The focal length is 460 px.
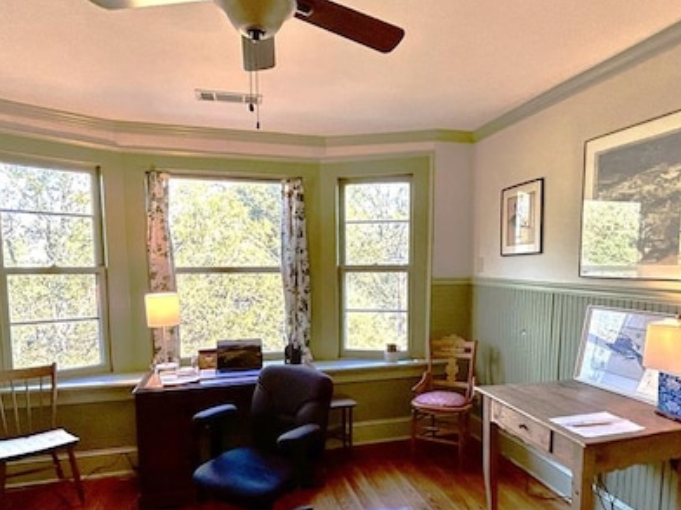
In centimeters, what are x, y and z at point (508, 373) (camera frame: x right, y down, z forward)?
(123, 88, 322)

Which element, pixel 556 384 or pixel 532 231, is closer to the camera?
pixel 556 384

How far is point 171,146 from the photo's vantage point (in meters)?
3.65

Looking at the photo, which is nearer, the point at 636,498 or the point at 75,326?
the point at 636,498

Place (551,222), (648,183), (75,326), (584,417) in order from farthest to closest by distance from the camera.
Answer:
(75,326), (551,222), (648,183), (584,417)

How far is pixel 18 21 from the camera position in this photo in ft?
7.15

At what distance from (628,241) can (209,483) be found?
2.36m

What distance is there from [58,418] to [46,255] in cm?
111

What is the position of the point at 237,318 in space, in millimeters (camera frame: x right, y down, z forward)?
(-820, 541, 3766)

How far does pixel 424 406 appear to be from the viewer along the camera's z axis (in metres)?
3.10

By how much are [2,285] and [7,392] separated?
27.5 inches

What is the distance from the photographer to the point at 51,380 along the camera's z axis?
2998 millimetres

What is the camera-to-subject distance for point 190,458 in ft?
9.02

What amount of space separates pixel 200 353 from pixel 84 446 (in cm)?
100

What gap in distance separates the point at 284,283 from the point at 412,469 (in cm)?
173

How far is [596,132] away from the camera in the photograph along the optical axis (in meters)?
2.52

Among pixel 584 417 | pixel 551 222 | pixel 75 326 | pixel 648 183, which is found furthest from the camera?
pixel 75 326

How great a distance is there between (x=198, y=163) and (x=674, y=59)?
3032mm

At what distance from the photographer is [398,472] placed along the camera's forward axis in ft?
10.0

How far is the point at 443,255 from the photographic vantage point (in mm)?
3715

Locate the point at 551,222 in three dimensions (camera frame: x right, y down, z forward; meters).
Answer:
(1.33, -0.18, 2.85)

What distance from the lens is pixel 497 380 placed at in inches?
132
